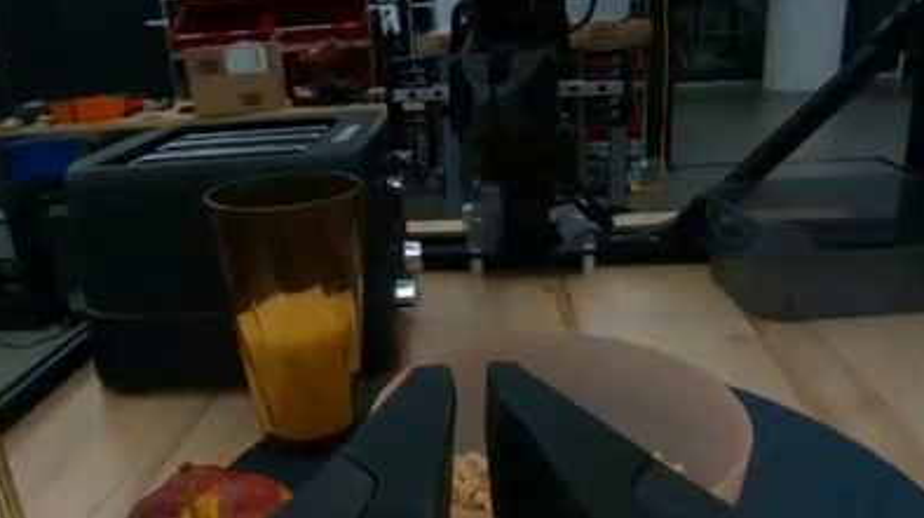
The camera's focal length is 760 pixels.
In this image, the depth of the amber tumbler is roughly 41.1 cm.
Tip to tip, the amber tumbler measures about 16.5 cm.
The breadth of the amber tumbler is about 7.3 cm.
